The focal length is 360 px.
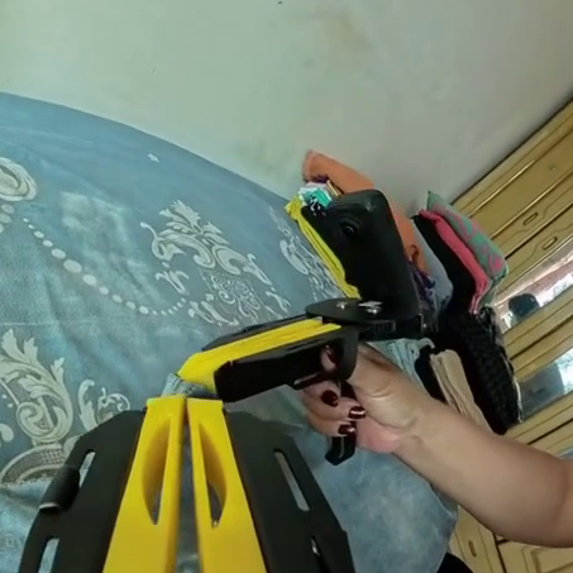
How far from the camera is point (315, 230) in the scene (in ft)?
3.98

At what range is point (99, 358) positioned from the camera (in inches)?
12.83

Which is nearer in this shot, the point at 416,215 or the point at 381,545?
the point at 381,545

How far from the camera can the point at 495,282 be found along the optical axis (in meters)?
1.51

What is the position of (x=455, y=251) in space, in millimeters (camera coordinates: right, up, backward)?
(733, 191, -1542)

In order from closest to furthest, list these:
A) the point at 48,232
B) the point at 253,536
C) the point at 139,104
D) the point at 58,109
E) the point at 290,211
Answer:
the point at 253,536, the point at 48,232, the point at 58,109, the point at 139,104, the point at 290,211

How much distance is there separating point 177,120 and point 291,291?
1.853ft

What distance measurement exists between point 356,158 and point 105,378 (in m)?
1.34

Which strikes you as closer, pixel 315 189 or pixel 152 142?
pixel 152 142

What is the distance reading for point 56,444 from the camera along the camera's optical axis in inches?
9.06

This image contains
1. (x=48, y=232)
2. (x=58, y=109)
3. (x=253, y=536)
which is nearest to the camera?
(x=253, y=536)

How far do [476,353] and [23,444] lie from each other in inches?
57.84

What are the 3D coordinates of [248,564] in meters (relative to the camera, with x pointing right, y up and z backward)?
(-0.005, -0.055, -0.057)

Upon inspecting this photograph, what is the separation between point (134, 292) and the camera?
1.438ft

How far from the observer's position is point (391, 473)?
587 mm

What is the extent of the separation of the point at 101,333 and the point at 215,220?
18.18 inches

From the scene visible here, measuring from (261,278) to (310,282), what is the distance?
0.764 feet

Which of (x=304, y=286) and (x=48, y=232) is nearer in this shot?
(x=48, y=232)

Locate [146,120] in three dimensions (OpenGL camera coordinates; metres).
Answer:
(-0.328, 0.458, -0.879)

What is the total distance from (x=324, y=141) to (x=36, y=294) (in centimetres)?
116.4

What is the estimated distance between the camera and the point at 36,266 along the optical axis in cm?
35.0

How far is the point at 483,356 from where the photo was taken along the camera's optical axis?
1.31m

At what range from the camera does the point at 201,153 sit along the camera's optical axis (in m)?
1.04
